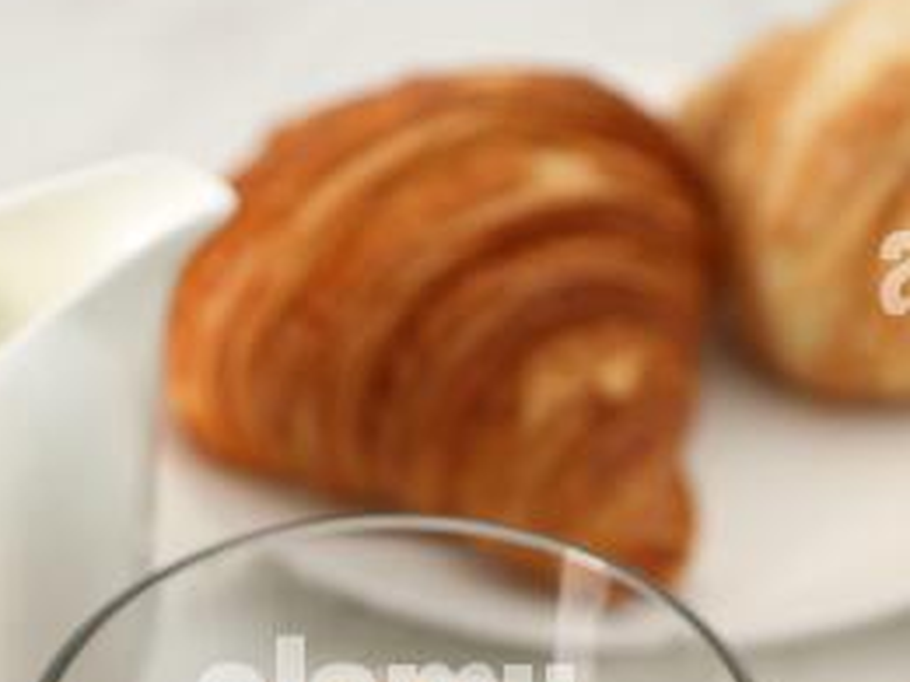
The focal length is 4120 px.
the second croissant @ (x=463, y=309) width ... 7.4 centimetres.
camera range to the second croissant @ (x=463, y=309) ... 58.4 centimetres.
